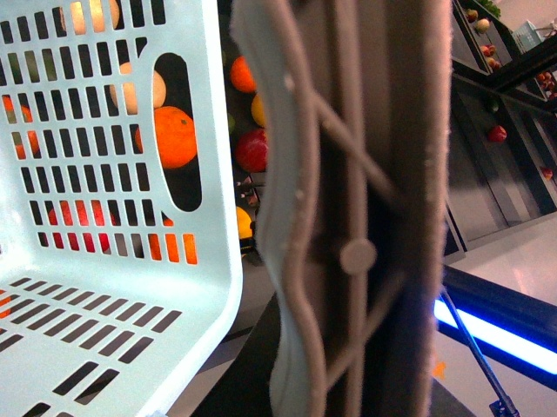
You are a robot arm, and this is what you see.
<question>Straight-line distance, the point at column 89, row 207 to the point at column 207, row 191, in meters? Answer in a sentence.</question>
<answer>The real-world distance between the point at column 89, row 207 and the point at column 207, row 191 is approximately 0.114 m.</answer>
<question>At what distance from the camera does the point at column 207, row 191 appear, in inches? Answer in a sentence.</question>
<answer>Along the camera's viewing axis, the point at column 207, row 191 is 8.7 in out.</answer>
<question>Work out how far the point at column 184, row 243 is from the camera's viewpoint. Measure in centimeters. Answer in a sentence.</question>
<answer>The depth of the point at column 184, row 243 is 24.7 cm.</answer>
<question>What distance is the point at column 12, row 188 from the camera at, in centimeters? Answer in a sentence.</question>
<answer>Looking through the camera, the point at column 12, row 188 is about 27.9 cm away.</answer>
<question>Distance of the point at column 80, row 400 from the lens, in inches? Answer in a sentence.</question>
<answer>The depth of the point at column 80, row 400 is 7.2 in.</answer>
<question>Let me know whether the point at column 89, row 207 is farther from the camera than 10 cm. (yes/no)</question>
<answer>yes</answer>
